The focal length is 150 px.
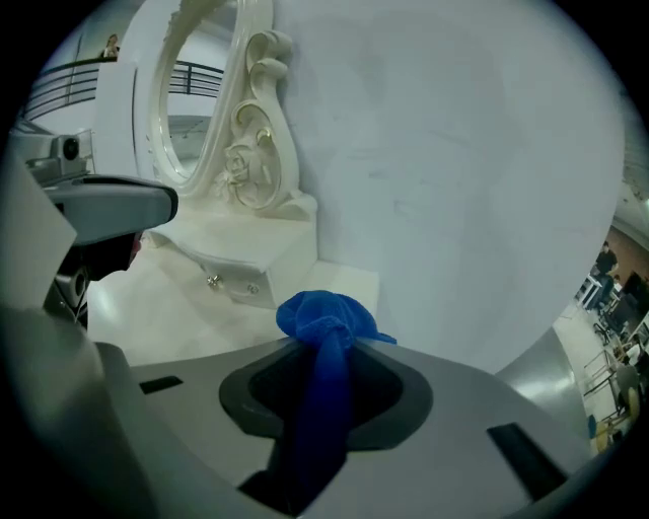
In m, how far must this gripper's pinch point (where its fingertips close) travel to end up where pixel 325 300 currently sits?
0.025

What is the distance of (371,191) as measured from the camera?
213 mm

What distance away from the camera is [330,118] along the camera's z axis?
17.5cm

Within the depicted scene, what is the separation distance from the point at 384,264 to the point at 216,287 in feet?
0.899

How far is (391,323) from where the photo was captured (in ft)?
1.039

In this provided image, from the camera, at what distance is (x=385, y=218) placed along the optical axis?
224 mm

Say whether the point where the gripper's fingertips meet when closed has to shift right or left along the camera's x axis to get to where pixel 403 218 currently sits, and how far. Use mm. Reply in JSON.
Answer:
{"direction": "right", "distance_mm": 121}

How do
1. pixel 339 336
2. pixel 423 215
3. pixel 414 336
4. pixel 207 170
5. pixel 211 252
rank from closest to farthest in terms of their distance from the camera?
pixel 339 336 → pixel 211 252 → pixel 423 215 → pixel 207 170 → pixel 414 336

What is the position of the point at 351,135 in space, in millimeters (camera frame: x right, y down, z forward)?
(33, -177, 180)

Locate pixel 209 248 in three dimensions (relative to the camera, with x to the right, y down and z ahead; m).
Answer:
(-0.157, -0.015, 0.174)

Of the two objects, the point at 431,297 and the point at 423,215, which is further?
the point at 431,297

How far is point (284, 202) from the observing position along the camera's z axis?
0.768 ft

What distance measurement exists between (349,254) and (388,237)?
7.8 centimetres

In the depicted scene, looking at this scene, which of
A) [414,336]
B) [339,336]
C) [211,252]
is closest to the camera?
[339,336]

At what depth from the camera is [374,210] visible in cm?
22.5

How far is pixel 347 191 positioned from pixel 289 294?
0.601 ft

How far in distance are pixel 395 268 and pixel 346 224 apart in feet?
0.380

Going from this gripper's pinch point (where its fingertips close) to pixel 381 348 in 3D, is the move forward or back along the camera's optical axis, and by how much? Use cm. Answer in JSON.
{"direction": "back", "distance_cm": 2.5}

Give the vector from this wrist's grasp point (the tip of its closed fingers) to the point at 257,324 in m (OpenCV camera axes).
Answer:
(-0.087, 0.033, 0.078)

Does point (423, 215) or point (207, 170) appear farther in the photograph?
point (207, 170)

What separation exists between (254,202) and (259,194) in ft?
0.070

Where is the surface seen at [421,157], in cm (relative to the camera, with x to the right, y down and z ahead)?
(12.5, -13.7, 16.4)

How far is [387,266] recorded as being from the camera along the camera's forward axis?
26.1 cm

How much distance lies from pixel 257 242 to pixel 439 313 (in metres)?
0.359

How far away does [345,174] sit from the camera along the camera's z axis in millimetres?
213

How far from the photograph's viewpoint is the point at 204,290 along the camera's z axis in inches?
9.09

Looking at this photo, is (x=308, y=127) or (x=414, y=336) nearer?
(x=308, y=127)
